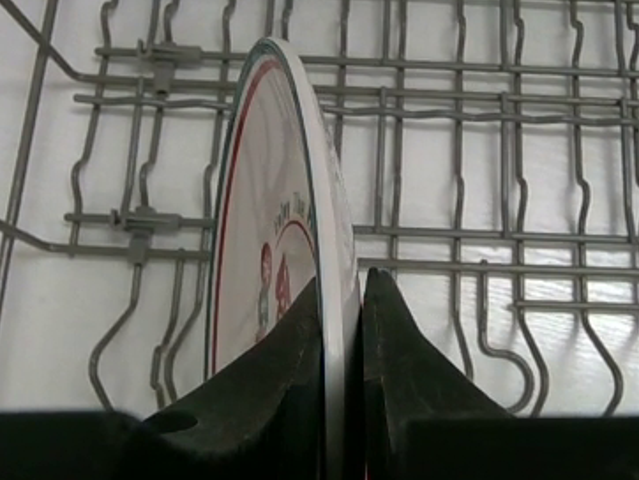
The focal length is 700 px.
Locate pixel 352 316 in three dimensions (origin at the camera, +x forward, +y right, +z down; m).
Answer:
(0.113, 0.005, 0.012)

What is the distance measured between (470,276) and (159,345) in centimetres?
14.1

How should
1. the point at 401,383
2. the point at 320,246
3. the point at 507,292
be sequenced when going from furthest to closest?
1. the point at 507,292
2. the point at 320,246
3. the point at 401,383

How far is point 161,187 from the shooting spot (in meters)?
0.33

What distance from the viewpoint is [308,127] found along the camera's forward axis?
13.1 centimetres

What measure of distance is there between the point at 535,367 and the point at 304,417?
251 millimetres

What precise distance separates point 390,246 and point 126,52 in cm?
15.9

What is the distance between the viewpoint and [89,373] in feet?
1.03

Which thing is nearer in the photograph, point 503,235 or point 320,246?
point 320,246

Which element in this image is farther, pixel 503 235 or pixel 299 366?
pixel 503 235

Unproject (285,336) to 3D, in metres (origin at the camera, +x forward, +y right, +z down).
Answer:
(0.106, -0.005, 0.014)

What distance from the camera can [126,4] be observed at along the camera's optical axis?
0.35 meters

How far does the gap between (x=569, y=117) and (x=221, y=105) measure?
0.17 m

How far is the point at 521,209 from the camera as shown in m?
0.32

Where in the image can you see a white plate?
[272,228]

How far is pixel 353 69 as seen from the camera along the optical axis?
33.8cm

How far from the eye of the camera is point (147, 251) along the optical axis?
0.32 m

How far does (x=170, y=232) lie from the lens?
1.069ft
